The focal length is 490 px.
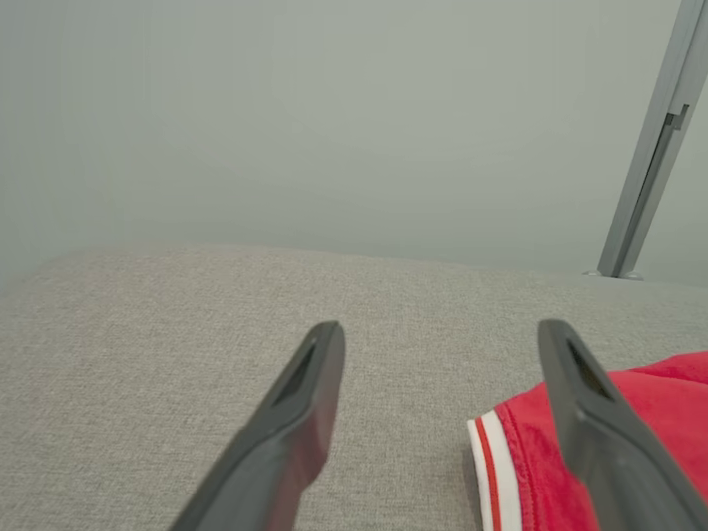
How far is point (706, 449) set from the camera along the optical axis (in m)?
0.20

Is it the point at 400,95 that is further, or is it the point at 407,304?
the point at 400,95

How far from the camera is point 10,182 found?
0.74 meters

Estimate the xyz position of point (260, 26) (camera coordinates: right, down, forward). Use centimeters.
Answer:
(-10.8, -28.1, 60.9)

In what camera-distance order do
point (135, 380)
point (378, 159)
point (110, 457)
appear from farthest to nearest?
point (378, 159), point (135, 380), point (110, 457)

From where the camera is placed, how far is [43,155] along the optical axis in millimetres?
713

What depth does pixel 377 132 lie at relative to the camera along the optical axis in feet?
2.14

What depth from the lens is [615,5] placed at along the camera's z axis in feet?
1.80

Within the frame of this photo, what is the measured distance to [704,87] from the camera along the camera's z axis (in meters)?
0.58

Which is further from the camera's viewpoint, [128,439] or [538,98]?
[538,98]

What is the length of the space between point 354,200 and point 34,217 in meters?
0.44

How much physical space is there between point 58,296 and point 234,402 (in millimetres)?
190

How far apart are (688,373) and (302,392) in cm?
26.1

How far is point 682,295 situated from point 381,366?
0.988 ft

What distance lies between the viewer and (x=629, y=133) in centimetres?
61.5

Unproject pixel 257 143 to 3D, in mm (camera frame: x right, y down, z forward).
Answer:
(-121, -157, 675)

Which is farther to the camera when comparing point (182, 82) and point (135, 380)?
point (182, 82)

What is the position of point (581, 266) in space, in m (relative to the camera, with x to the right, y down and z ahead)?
(0.348, 0.003, 0.710)

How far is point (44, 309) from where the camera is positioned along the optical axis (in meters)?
0.37

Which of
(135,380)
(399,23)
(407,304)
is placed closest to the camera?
(135,380)

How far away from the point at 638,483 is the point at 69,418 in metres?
0.28

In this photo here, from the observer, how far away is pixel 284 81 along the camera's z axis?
2.085 feet

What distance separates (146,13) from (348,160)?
0.926ft
